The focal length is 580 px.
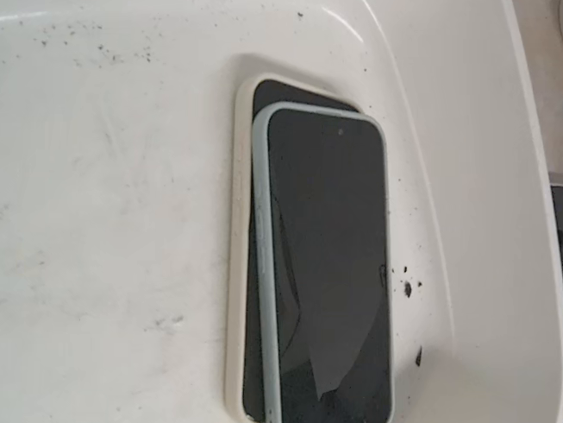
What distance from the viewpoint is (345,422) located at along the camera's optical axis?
26.8cm

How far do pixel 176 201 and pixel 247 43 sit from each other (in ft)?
0.254

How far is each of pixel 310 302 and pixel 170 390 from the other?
71mm

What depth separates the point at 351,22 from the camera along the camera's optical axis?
12.22 inches

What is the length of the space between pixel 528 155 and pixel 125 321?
0.204 m

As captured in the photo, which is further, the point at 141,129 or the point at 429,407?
the point at 429,407

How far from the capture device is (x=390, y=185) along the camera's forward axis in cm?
33.2

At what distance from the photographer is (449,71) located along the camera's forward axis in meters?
0.300

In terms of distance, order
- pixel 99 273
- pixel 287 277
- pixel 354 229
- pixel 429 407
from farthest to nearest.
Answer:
1. pixel 429 407
2. pixel 354 229
3. pixel 287 277
4. pixel 99 273

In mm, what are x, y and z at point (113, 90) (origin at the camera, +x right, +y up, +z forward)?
(-62, 42, 235)

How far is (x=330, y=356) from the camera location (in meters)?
0.267

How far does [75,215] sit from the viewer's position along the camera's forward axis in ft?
0.733

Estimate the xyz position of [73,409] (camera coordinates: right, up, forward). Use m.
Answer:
(-0.076, -0.070, 0.217)

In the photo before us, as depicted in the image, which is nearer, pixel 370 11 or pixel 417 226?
pixel 370 11

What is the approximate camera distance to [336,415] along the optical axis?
26.6 centimetres

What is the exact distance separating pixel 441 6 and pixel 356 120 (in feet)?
0.217

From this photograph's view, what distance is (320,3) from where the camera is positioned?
0.296 meters

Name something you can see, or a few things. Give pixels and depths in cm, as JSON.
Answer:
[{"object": "pale-green-cased phone", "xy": [327, 280], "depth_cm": 26.9}]
